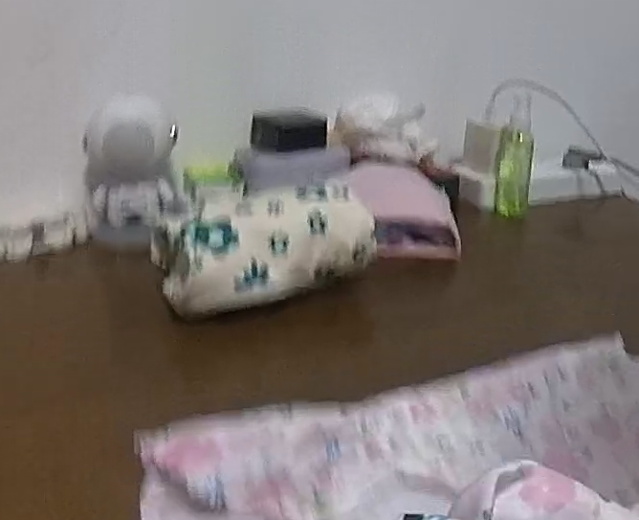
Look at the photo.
**Tell me the distance from the camera to the surface at column 412, row 370.
Options: 22 centimetres | 42 centimetres | 79 centimetres | 150 centimetres**
42 centimetres

**Which of these two is further from the camera: the surface at column 370, row 21, the surface at column 385, row 293?
Options: the surface at column 385, row 293 | the surface at column 370, row 21**
the surface at column 370, row 21

**Need depth of the surface at column 4, row 347 from the camera.
Options: 46 centimetres | 10 centimetres | 98 centimetres | 22 centimetres**
46 centimetres

